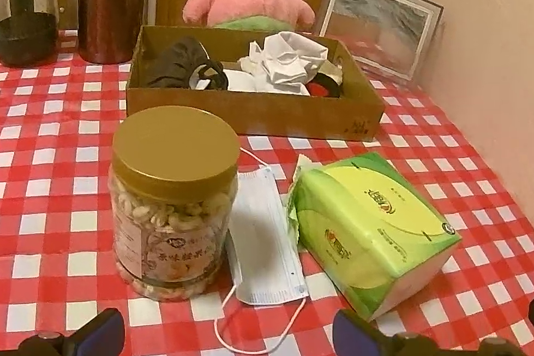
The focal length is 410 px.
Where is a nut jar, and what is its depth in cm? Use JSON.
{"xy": [171, 204], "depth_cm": 27.0}
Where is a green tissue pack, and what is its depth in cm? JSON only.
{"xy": [371, 237], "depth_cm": 30.8}
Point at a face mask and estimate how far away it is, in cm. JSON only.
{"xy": [268, 242], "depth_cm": 39.2}
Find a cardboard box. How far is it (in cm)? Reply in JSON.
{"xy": [251, 111], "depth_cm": 48.9}
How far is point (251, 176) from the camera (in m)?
0.455
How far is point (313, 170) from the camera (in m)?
0.362
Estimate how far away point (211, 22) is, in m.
0.623
